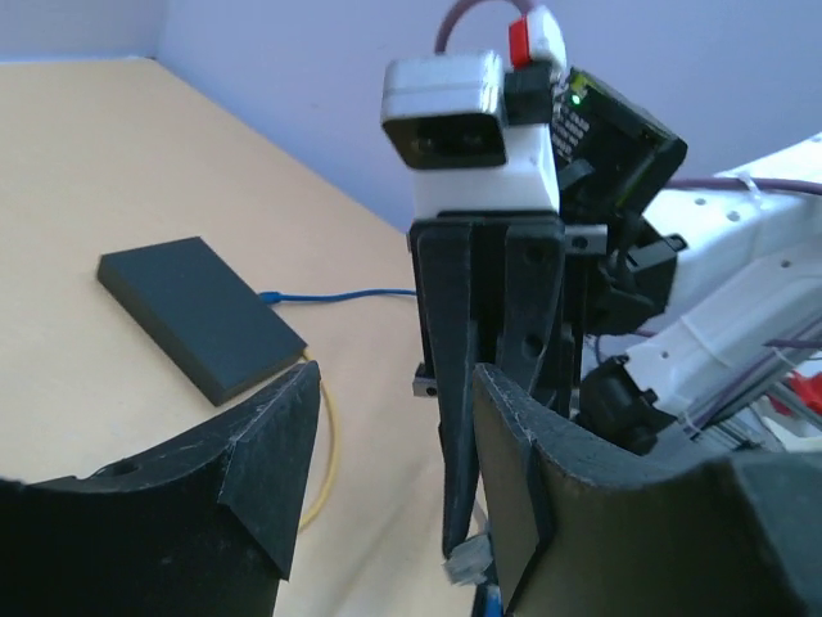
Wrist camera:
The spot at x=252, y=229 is 0.0cm above the tabletop.
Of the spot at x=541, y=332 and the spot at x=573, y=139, the spot at x=541, y=332 is lower.
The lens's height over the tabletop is 33.3cm.
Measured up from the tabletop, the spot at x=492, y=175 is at 28.5cm.
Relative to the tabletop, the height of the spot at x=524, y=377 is 24.3cm.
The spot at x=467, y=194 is 27.3cm above the tabletop.
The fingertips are 24.1cm off the tabletop.
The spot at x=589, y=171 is 29.8cm above the tabletop.
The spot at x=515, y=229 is 27.8cm above the tabletop.
